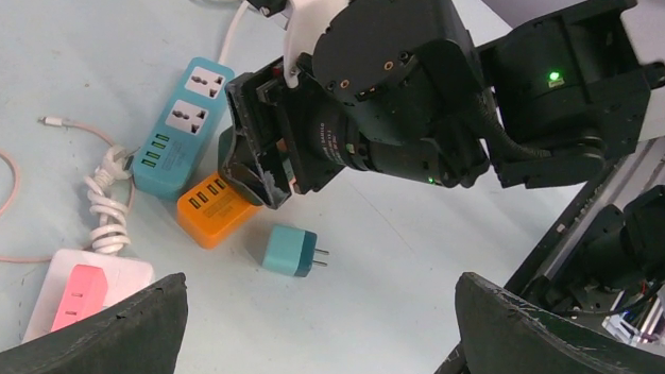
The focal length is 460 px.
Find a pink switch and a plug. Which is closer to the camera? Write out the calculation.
Pink switch: pixel (85, 290), depth ≈ 30.9 cm
Plug: pixel (289, 258), depth ≈ 42.5 cm
Depths: 30.9 < 42.5
Closer to the camera: pink switch
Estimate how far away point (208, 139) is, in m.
0.47
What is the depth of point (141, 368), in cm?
11.2
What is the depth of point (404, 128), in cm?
23.0
